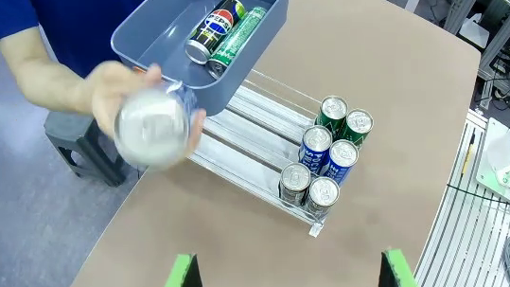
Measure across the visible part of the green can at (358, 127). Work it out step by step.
Physical size ≈ 4.9 cm
Opposite edges: (345, 120), (368, 132)
Apparent size = √((368 - 345)² + (132 - 120)²) = 26 px
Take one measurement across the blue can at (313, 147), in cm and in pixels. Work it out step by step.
Physical size ≈ 4.6 cm
Opposite edges: (302, 143), (326, 153)
Apparent size = √((326 - 302)² + (153 - 143)²) = 26 px
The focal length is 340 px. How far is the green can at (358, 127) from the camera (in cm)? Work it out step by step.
Depth = focal length × physical size / apparent size = 340 × 4.9 / 26 = 64.1 cm
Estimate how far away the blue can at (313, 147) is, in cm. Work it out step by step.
Depth = focal length × physical size / apparent size = 340 × 4.6 / 26 = 60.2 cm
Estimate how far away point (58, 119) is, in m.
1.226
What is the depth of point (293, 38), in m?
0.869
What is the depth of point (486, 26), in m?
1.906
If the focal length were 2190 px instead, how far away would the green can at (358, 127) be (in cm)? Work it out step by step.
Depth = focal length × physical size / apparent size = 2190 × 4.9 / 26 = 412.7 cm
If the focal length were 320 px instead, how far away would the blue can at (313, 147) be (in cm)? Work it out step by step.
Depth = focal length × physical size / apparent size = 320 × 4.6 / 26 = 56.6 cm
